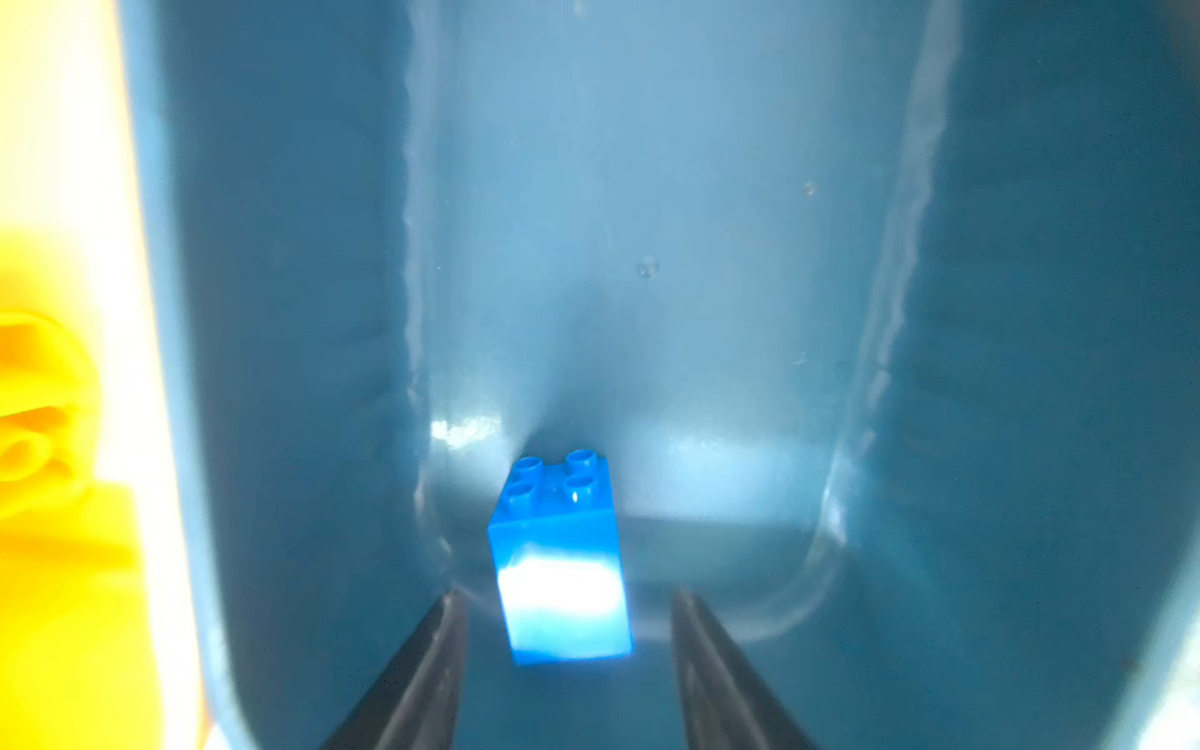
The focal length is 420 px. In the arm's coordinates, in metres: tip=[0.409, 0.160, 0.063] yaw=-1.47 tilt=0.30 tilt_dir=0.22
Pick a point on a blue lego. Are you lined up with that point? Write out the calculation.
Blue lego: pixel (552, 529)
Going straight down, the gripper lands at: (567, 580)
Offset right in the image ≈ -0.004 m
Offset up in the image ≈ 0.012 m
Image right, in the arm's axes = (cos(yaw), sin(yaw)) = (cos(-1.47), sin(-1.47)) = (0.101, -0.995)
Image up, in the arm's axes = (-sin(yaw), cos(yaw)) = (0.995, 0.101)
Move = offset right × image right + offset up × image up = -0.004 × (0.101, -0.995) + 0.012 × (0.995, 0.101) = (0.012, 0.005) m
Target = tip + move = (0.409, 0.160) + (0.012, 0.005) = (0.421, 0.165) m
Length of the move = √(0.012² + 0.005²) = 0.013 m
Lined up (within 0.02 m)? 0.013 < 0.02, so yes
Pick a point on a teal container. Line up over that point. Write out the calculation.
Teal container: pixel (797, 251)
Going straight down, the gripper lands at: (567, 580)
Offset right in the image ≈ 0.064 m
Offset up in the image ≈ 0.077 m
Image right, in the arm's axes = (cos(yaw), sin(yaw)) = (cos(-1.47), sin(-1.47)) = (0.101, -0.995)
Image up, in the arm's axes = (-sin(yaw), cos(yaw)) = (0.995, 0.101)
Move = offset right × image right + offset up × image up = 0.064 × (0.101, -0.995) + 0.077 × (0.995, 0.101) = (0.083, -0.056) m
Target = tip + move = (0.409, 0.160) + (0.083, -0.056) = (0.492, 0.104) m
Length of the move = √(0.083² + (-0.056)²) = 0.100 m
Lined up already (within 0.02 m)? 0.100 ≥ 0.02, so no
